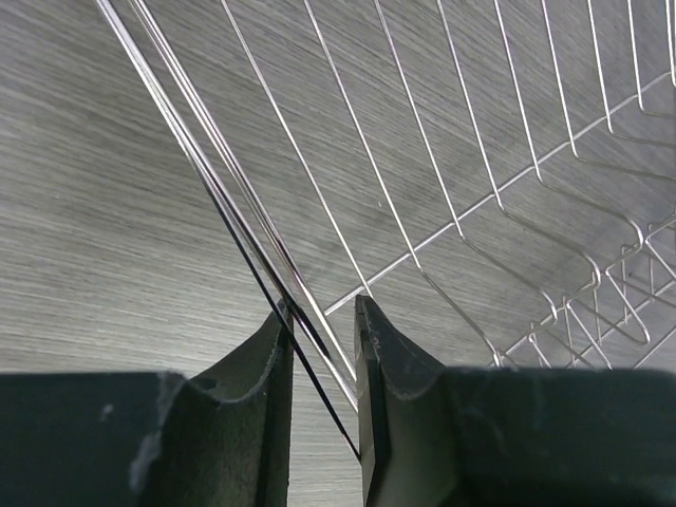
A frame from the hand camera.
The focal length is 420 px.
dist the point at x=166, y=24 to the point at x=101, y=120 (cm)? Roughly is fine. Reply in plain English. The estimated distance from the point at x=101, y=120 to the point at x=166, y=24 is 5 cm.
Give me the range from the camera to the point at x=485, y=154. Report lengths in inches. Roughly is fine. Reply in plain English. The point at x=485, y=154 lies at roughly 10 in from the camera.
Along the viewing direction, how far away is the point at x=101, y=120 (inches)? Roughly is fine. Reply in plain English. The depth of the point at x=101, y=120 is 6 in.
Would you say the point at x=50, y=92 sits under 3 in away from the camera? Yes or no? no
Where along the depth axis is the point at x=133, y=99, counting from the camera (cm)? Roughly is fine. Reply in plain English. Along the camera's viewing axis, the point at x=133, y=99 is 17 cm out.
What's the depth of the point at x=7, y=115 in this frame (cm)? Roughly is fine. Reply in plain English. The point at x=7, y=115 appears at a camera distance of 15 cm.
